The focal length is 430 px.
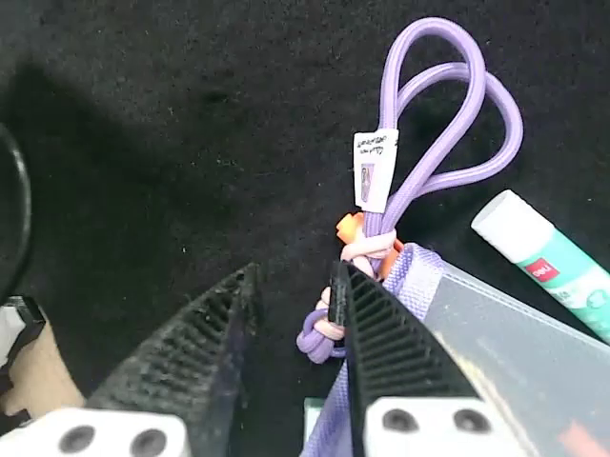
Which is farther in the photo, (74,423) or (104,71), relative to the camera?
(104,71)

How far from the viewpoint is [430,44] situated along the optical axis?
0.619 ft

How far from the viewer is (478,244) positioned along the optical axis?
17.7 centimetres

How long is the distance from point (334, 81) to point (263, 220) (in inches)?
2.68

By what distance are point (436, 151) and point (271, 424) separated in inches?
4.90

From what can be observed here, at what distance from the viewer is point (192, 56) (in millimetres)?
192

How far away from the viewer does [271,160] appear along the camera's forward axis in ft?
0.609

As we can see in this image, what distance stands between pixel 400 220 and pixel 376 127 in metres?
0.042

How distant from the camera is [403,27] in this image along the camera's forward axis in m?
0.190

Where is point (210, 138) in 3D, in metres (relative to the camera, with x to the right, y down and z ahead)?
(-0.039, -0.036, 0.187)

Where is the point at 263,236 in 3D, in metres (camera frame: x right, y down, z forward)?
(-0.015, 0.006, 0.183)

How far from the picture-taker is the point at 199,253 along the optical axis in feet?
0.601

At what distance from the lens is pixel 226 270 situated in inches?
7.19

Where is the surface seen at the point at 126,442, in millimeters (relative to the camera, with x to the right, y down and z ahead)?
(-28, 36, 70)

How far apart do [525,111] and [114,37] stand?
0.182 m

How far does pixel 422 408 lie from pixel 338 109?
13.7 cm

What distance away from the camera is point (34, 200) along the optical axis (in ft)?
0.622

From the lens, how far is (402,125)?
0.607 feet

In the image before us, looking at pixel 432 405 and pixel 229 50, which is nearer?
pixel 432 405

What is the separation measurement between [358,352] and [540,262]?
103 millimetres

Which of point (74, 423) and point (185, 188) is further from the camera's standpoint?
point (185, 188)
